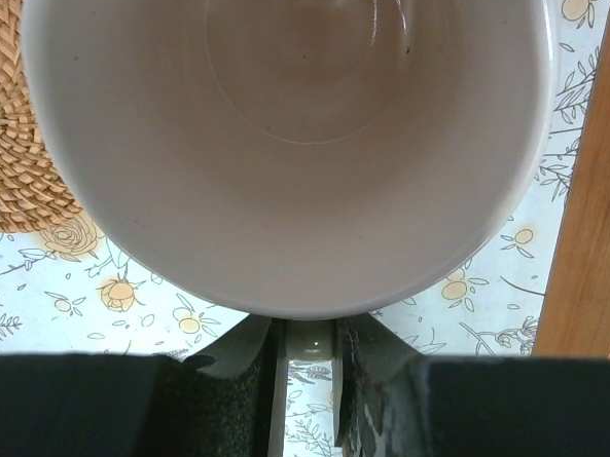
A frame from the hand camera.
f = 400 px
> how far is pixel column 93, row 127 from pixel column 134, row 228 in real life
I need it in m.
about 0.022 metres
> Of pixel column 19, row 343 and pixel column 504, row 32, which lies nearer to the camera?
pixel column 504, row 32
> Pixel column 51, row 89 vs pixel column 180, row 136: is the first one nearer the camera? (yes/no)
yes
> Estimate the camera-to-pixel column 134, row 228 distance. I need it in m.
about 0.082 metres
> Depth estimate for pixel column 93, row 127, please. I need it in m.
about 0.081 metres
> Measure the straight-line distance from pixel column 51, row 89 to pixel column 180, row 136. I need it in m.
about 0.038 metres
